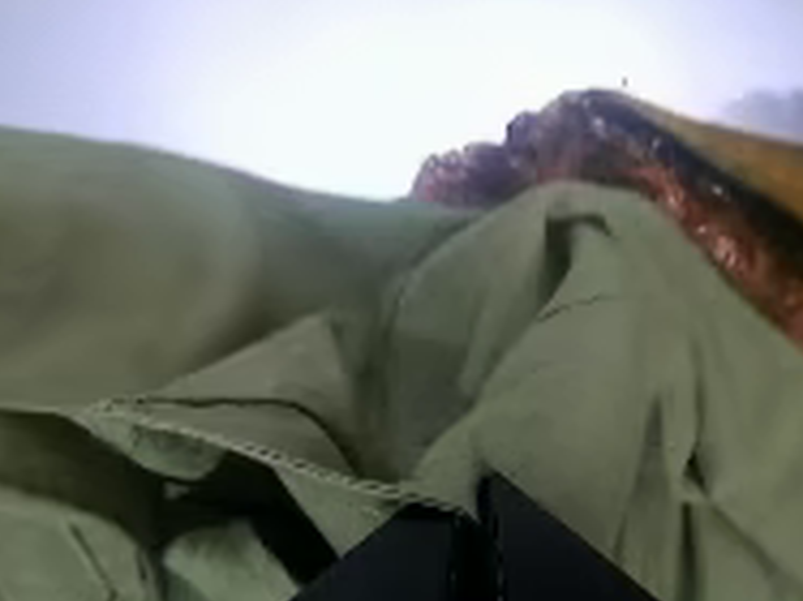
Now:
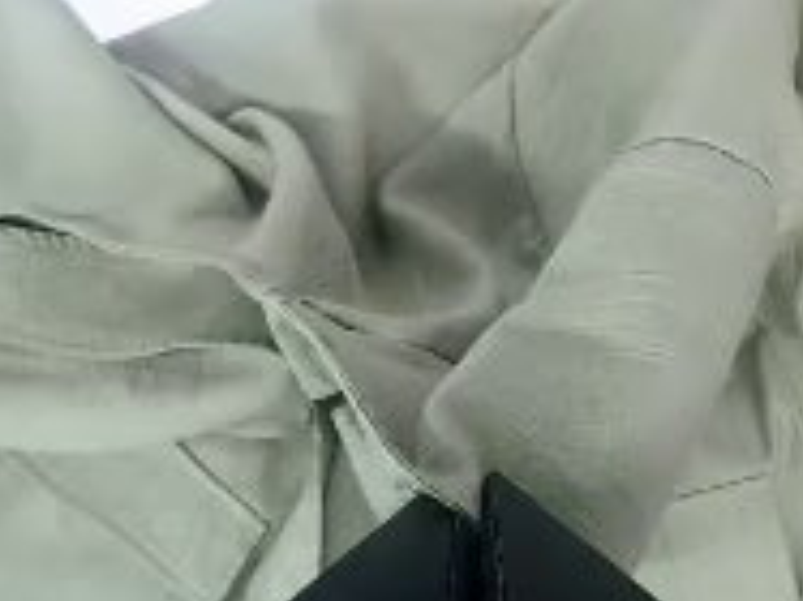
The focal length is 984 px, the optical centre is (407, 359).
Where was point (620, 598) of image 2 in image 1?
on the gripper
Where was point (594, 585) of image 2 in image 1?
on the gripper
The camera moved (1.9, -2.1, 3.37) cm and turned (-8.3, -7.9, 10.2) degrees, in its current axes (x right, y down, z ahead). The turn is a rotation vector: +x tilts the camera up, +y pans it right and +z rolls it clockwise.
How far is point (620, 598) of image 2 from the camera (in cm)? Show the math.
In image 1: it moves with the camera, so can't triangulate
Depth by eye ≈ 11.9 cm
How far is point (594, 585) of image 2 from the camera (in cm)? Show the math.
In image 1: it moves with the camera, so can't triangulate
Depth by eye ≈ 12.3 cm
